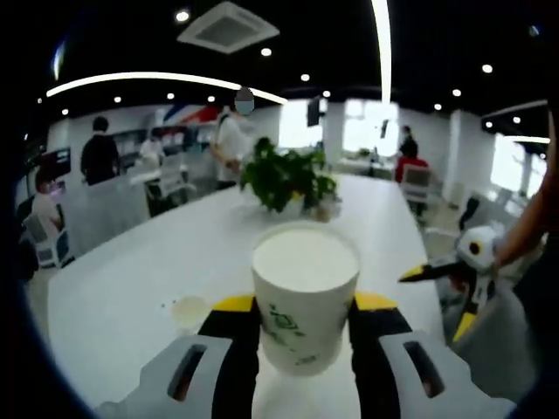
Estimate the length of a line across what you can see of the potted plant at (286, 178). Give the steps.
True size ~ 39.6 cm
Endpoints: (242, 167), (335, 191)
Size in the image = sqrt((335 - 242)**2 + (191 - 167)**2) = 96 px
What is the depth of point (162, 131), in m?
3.51
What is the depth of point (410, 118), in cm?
390.9
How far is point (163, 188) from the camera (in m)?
2.03
